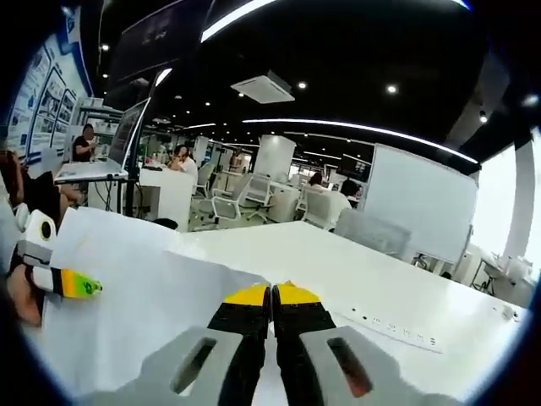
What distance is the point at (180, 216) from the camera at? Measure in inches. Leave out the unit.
76.2
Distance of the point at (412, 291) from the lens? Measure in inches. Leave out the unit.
15.5
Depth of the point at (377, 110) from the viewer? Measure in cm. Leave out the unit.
278.9
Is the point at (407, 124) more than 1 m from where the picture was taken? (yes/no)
yes
